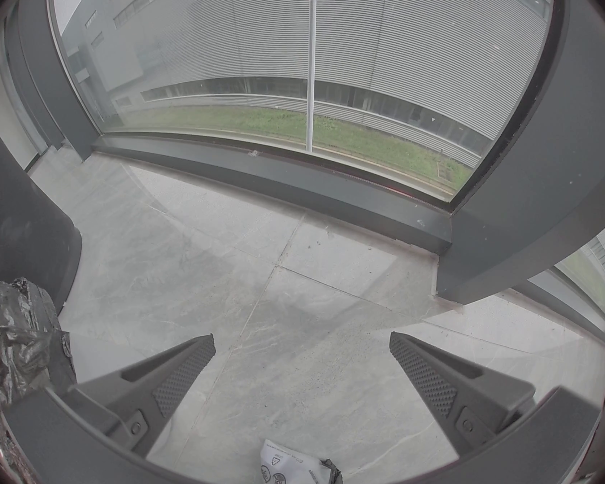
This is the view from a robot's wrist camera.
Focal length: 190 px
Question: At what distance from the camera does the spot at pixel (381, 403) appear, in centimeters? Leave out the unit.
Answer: 19.6

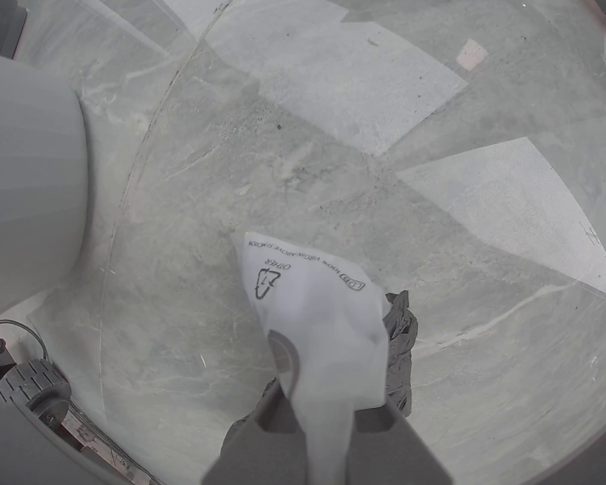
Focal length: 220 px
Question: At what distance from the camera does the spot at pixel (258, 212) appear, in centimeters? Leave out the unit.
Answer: 13.9

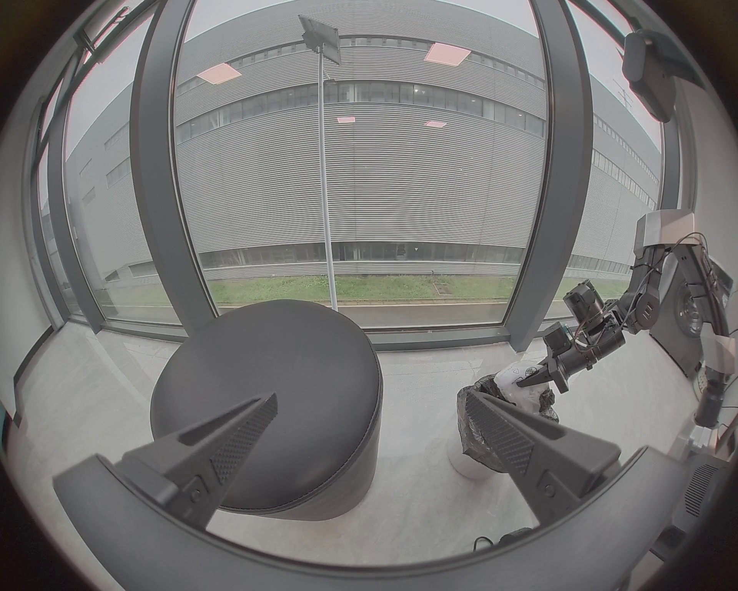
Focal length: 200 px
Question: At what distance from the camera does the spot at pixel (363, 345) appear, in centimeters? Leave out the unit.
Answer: 25.0

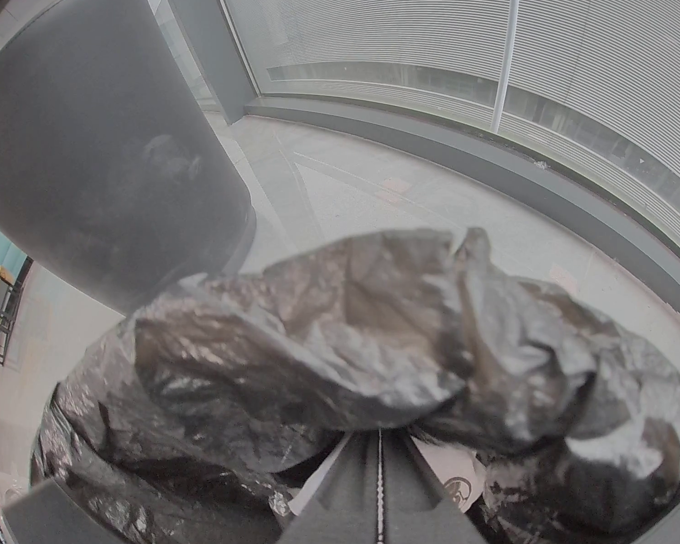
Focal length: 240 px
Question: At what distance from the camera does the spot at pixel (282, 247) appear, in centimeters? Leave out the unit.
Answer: 39.0

